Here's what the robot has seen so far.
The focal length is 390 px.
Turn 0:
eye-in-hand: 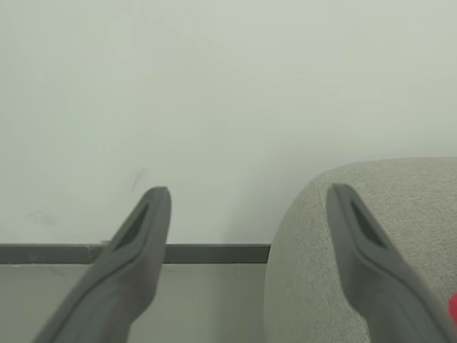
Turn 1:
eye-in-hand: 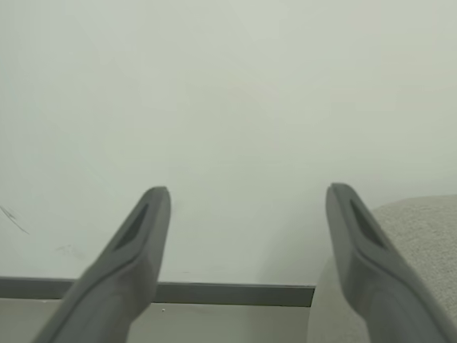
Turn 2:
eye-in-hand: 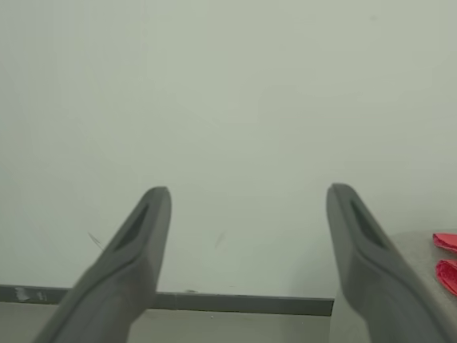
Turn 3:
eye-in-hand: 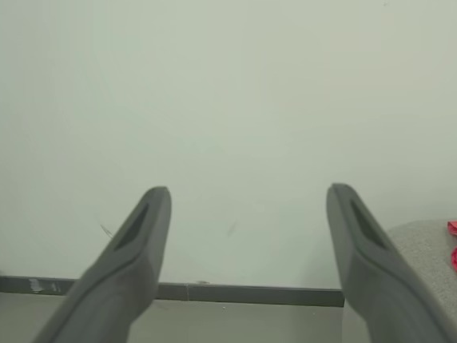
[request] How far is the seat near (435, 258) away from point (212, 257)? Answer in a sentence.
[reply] I'd say 0.507 m.
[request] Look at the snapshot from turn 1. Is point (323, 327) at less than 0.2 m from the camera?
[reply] no
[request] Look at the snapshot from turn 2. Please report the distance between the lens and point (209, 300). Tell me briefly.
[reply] Looks like 0.900 m.
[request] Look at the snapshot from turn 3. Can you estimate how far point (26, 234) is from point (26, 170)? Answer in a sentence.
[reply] My estimate is 0.168 m.
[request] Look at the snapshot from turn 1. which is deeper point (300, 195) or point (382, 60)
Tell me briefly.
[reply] Farther: point (300, 195)
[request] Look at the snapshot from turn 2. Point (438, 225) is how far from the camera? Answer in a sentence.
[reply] It's about 0.760 m away.
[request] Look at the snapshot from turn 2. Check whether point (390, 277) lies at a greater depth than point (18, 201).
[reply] no
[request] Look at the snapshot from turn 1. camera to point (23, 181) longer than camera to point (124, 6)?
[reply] yes
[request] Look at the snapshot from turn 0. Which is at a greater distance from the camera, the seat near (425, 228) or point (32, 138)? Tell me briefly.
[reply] Looks like point (32, 138).
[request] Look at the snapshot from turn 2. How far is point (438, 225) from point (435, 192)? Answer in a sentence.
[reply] That's roughly 0.071 m.
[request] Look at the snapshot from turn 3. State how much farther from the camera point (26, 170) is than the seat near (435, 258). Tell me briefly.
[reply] Estimated 0.373 m.
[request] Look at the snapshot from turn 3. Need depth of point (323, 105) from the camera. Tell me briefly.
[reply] Around 0.705 m.
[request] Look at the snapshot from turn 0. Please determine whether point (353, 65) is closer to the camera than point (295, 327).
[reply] no
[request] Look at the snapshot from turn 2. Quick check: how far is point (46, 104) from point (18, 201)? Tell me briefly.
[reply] Around 0.237 m, point to point.
